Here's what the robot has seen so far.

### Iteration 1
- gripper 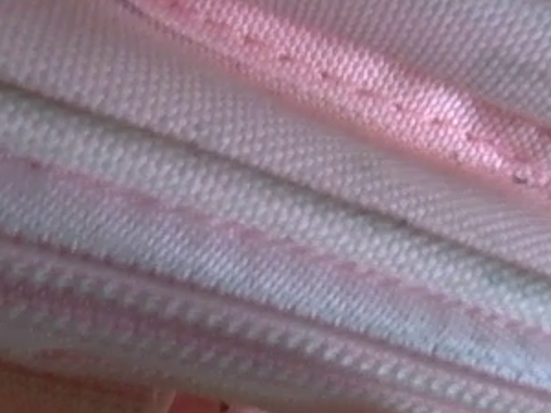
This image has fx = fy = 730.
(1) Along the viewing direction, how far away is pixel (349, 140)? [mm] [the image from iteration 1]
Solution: The estimated depth of pixel (349, 140) from the camera is 64 mm.

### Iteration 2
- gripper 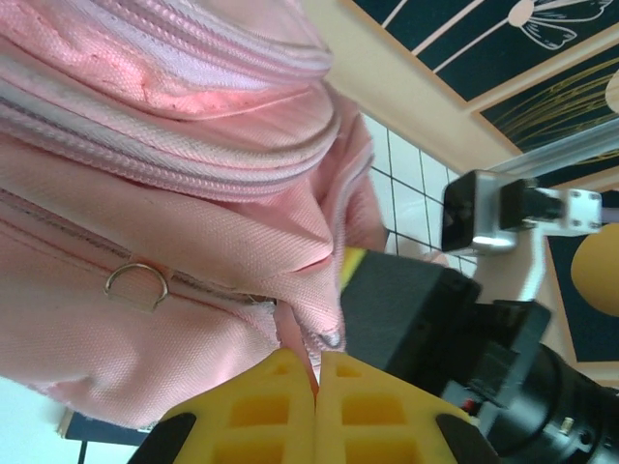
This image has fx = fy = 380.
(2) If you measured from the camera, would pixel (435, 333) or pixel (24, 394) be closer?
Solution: Of pixel (435, 333) and pixel (24, 394), the camera is closer to pixel (435, 333).
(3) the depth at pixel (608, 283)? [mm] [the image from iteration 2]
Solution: From the lens, pixel (608, 283) is about 695 mm away.

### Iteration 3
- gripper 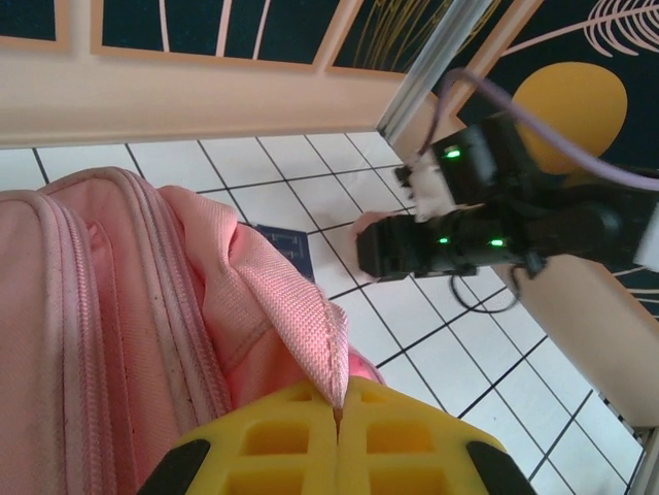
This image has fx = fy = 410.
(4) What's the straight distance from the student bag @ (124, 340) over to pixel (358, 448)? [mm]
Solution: The real-world distance between the student bag @ (124, 340) and pixel (358, 448) is approximately 90 mm.
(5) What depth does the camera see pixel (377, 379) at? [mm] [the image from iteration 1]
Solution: From where the picture was taken, pixel (377, 379) is about 61 mm away.
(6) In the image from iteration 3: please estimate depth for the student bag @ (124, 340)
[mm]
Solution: From where the picture was taken, the student bag @ (124, 340) is about 123 mm away.
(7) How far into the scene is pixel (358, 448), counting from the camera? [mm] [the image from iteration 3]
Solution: The depth at pixel (358, 448) is 63 mm.
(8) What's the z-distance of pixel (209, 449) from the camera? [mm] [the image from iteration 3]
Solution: In camera coordinates, pixel (209, 449) has a depth of 62 mm.
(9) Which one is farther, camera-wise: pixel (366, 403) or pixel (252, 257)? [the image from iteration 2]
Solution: Between pixel (252, 257) and pixel (366, 403), the one that lies farther from the camera is pixel (252, 257).
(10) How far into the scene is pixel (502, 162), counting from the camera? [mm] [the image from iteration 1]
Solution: Looking through the camera, pixel (502, 162) is about 79 mm away.
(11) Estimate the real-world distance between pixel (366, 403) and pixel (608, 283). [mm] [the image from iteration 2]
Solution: The straight-line distance between pixel (366, 403) and pixel (608, 283) is 829 mm.
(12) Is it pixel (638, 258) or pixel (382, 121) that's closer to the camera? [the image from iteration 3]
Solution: When pixel (638, 258) and pixel (382, 121) are compared by distance to the camera, the closer is pixel (638, 258).
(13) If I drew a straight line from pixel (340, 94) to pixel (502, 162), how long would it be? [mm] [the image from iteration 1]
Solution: distance from pixel (340, 94) to pixel (502, 162) is roughly 19 mm
